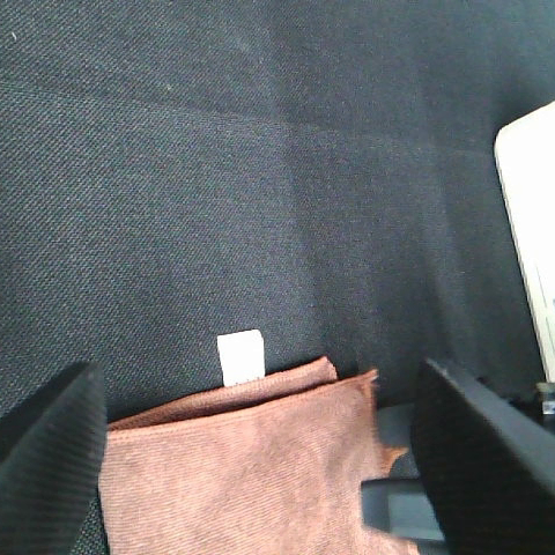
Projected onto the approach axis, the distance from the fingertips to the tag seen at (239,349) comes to 6.6 in.
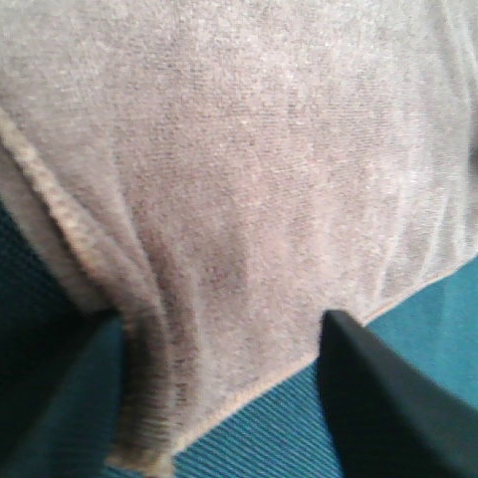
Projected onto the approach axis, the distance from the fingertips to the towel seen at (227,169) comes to 1.4 in.
